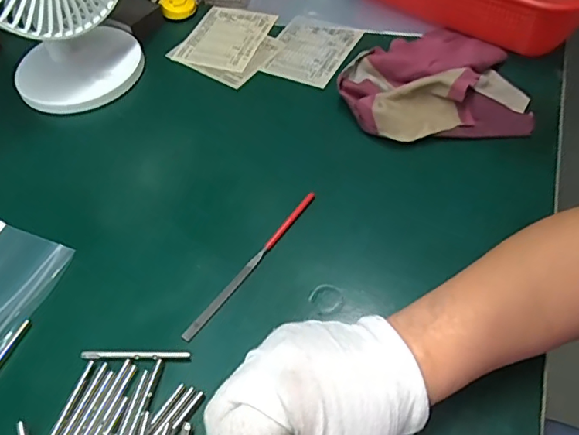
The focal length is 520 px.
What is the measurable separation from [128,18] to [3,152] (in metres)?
0.21

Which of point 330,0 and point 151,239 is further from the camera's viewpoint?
point 330,0

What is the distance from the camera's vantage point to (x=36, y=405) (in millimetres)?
355

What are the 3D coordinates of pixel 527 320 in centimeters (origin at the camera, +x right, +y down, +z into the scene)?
(13.7, 5.9, 29.9)

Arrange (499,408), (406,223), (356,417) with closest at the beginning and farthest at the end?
(356,417), (499,408), (406,223)

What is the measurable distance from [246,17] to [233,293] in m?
0.38

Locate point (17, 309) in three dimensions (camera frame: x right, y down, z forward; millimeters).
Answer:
(-207, 70, 398)

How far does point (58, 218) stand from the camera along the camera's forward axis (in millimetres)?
447

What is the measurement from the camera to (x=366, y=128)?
48.7 centimetres

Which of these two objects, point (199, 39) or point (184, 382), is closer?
point (184, 382)

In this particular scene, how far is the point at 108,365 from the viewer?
36.7cm

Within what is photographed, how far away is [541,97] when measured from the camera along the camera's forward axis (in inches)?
19.03

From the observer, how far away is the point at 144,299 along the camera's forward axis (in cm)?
40.4

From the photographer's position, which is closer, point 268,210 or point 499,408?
point 499,408

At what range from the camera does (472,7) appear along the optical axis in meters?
0.52

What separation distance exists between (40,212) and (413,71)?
0.37m

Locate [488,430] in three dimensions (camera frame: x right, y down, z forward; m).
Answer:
(0.123, 0.132, 0.323)

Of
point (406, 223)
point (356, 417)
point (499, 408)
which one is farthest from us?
point (406, 223)

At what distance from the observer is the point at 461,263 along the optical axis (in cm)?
41.1

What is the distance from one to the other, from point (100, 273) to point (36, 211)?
91 mm

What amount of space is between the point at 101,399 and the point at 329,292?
0.17m

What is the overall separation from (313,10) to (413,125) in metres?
0.30

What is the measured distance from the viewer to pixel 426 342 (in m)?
0.28
